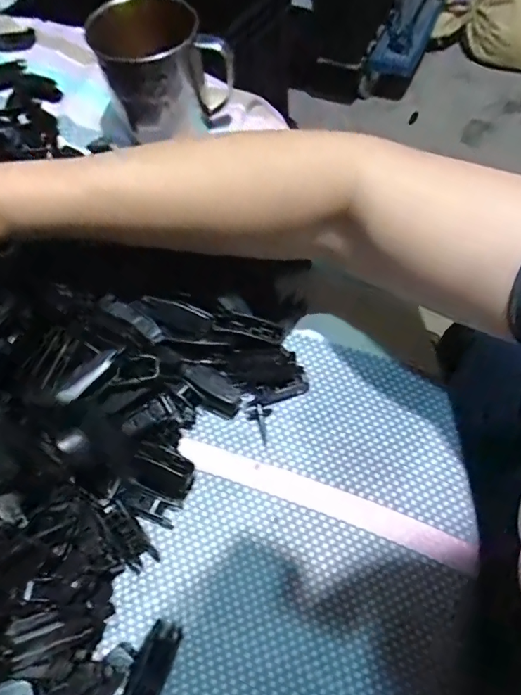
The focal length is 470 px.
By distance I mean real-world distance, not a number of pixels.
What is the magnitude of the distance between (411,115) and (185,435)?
6.462ft

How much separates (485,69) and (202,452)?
2.097 metres

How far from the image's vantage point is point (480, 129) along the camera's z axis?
5.734 ft

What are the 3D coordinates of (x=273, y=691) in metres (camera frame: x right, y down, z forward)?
(0.007, 0.197, 0.251)

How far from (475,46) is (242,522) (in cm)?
219.9

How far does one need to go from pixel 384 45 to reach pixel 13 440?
6.195ft

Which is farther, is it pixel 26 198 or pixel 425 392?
pixel 425 392

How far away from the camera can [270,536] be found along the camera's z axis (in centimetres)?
29.3

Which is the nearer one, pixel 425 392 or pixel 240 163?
pixel 240 163

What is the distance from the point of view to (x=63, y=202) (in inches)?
10.76

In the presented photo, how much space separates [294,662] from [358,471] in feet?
0.398

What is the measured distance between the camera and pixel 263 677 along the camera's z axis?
256 mm

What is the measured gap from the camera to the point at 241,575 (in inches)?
11.14

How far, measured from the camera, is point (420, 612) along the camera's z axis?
0.855 ft

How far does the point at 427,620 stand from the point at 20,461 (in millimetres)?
251

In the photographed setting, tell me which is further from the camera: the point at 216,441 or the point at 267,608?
the point at 216,441

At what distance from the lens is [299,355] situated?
1.181ft

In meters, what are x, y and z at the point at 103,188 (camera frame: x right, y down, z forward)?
(-0.084, -0.084, 0.274)

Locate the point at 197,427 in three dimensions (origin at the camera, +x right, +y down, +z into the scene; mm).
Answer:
(-45, 58, 339)

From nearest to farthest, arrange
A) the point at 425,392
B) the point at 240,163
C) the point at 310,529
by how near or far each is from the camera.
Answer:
the point at 240,163 < the point at 310,529 < the point at 425,392

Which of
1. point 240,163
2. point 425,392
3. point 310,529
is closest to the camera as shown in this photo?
point 240,163

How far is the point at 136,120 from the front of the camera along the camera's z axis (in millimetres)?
472

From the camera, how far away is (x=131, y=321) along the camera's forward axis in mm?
321
